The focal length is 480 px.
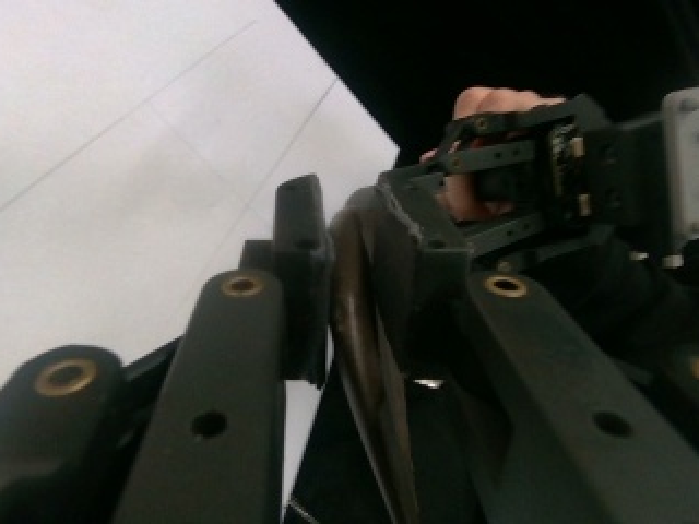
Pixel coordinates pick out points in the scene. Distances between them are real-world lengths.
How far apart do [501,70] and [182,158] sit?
39.78 inches

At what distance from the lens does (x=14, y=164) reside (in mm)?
210

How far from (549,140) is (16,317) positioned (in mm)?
244

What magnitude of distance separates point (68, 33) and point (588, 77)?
3.758ft

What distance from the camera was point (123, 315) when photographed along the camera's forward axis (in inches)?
8.81

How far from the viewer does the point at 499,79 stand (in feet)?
3.699

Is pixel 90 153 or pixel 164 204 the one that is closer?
pixel 90 153

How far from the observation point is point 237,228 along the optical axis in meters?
0.306

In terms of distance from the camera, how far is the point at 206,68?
346mm

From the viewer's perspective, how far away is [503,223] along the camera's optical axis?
0.735 feet

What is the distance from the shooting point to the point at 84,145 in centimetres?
24.3

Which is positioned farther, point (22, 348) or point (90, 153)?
point (90, 153)

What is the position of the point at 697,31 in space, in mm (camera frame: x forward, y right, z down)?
(1045, 730, -486)

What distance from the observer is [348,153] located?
0.460 metres

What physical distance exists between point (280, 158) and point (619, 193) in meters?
0.243

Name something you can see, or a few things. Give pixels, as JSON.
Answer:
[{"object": "comb", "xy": [357, 328]}]

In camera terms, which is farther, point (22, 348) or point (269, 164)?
point (269, 164)

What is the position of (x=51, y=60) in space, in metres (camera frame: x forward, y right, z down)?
(0.246, -0.163, -0.110)
